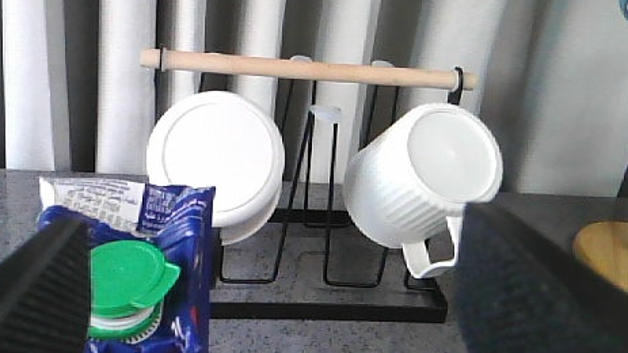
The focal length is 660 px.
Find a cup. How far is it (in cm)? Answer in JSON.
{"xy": [436, 162], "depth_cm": 42.9}
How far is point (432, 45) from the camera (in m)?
0.653
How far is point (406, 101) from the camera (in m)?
0.665
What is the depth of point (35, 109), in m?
0.611
